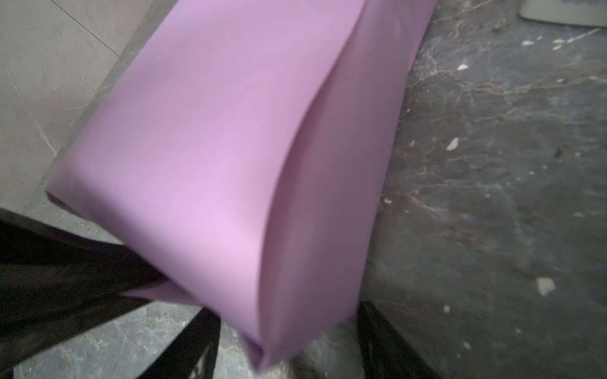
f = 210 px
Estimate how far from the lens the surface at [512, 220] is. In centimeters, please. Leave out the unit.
8.6
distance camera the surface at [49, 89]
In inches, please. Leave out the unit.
18.4
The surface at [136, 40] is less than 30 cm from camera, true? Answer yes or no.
no
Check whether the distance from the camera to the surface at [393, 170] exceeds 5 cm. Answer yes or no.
yes
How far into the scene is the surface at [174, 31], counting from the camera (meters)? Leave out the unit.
0.111
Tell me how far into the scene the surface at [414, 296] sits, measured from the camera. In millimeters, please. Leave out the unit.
92
